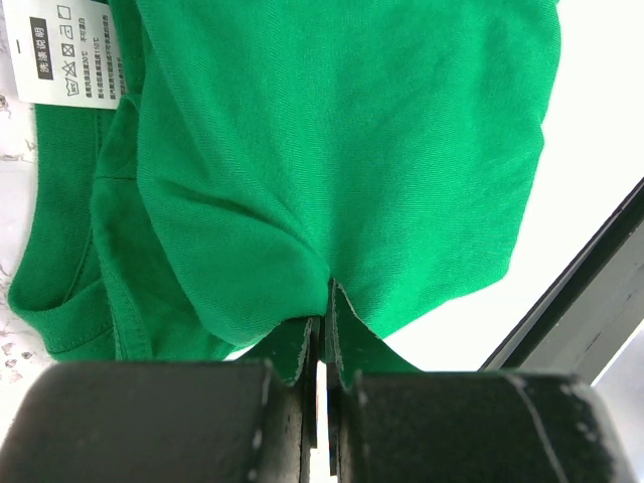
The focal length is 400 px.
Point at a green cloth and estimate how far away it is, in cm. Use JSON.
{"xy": [292, 145], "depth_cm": 12.8}
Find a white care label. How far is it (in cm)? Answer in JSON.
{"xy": [65, 52], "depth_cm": 12.3}
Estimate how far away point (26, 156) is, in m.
0.127
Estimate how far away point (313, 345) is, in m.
0.087
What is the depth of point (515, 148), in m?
0.182
